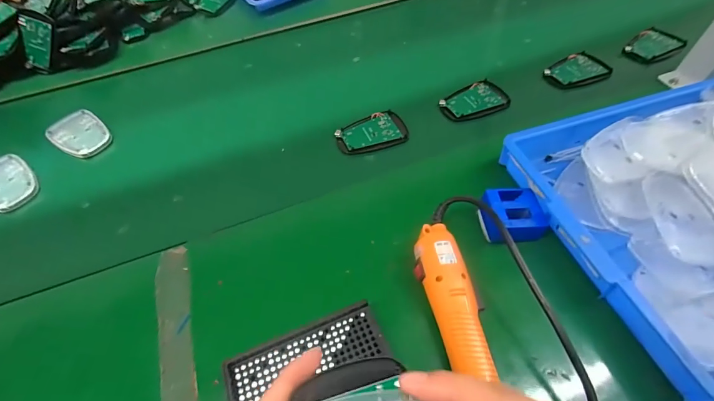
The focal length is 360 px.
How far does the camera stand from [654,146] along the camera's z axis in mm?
384

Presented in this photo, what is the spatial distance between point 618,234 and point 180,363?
0.445m

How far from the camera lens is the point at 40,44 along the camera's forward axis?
2.032 feet

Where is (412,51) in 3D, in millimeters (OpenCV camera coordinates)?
(97, -263, 631)

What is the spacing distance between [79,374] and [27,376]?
0.076 meters

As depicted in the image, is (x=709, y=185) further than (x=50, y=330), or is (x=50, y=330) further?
(x=50, y=330)

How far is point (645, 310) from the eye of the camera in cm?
28.3

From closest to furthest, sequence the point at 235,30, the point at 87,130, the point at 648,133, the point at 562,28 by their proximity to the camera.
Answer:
1. the point at 648,133
2. the point at 87,130
3. the point at 562,28
4. the point at 235,30

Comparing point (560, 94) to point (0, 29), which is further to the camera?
point (0, 29)

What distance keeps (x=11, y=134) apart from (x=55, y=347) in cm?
38.0

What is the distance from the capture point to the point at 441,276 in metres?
0.325

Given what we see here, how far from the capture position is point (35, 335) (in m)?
0.567

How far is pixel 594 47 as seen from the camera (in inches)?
22.99

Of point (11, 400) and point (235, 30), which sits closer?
point (11, 400)

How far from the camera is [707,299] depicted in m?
0.313

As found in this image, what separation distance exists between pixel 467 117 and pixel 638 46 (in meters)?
0.333

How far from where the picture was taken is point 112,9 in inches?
27.14

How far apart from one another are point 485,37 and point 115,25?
0.710 metres

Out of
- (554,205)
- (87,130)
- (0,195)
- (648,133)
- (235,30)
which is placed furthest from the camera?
(235,30)

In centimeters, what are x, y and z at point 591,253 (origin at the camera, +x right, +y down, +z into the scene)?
(20.7, 4.7, 31.7)

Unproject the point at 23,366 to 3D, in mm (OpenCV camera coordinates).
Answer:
(-520, 260, 558)

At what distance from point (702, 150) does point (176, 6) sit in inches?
33.73

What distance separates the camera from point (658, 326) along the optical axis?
0.274 m
